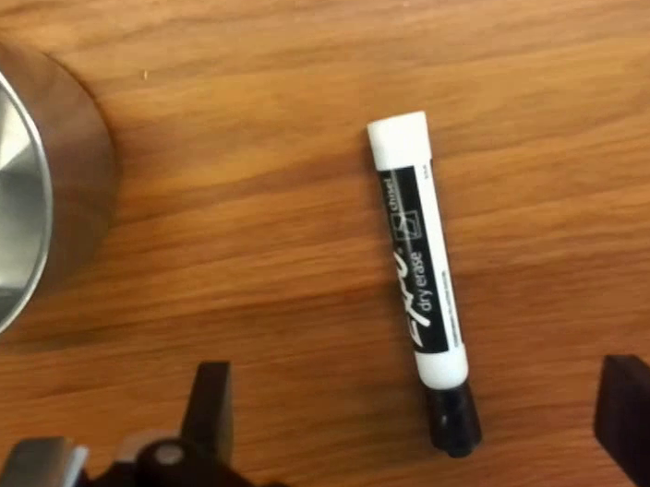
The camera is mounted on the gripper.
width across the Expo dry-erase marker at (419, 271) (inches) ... 0.7
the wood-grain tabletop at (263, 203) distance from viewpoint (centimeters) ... 23.8
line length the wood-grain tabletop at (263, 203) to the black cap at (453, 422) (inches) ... 4.0
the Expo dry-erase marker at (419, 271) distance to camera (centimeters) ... 22.2
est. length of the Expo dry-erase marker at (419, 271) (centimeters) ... 12.1
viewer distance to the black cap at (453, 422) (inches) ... 9.4
